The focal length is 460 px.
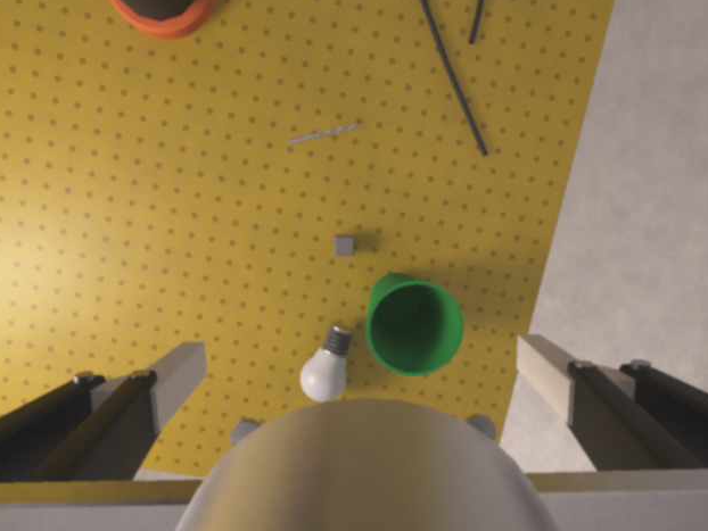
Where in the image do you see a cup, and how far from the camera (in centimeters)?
(412,324), 44.2 centimeters

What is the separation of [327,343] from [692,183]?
1.126 metres

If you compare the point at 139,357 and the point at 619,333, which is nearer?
the point at 139,357

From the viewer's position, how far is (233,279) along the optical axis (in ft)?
1.472

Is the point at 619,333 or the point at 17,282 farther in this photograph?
the point at 619,333

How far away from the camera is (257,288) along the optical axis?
45.1cm

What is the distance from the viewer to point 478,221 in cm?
45.0

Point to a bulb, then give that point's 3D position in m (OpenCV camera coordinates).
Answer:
[328,365], at (-0.024, 0.094, 0.426)

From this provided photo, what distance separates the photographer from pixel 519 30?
42.6cm

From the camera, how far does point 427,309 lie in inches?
17.01

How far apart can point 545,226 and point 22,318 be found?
1.710 ft

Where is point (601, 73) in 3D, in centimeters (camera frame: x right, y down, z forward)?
(57.8, -44.9, 106.6)

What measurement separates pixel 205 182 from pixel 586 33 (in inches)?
15.19

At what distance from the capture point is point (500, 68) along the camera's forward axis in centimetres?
43.0

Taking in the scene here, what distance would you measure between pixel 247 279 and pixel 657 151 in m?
1.096

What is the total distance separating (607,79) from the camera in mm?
1068

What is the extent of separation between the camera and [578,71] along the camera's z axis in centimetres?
43.3

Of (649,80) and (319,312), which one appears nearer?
(319,312)

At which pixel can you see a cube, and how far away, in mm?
[344,245], 429 mm

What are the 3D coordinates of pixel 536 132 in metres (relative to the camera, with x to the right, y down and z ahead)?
(0.176, -0.128, 0.440)
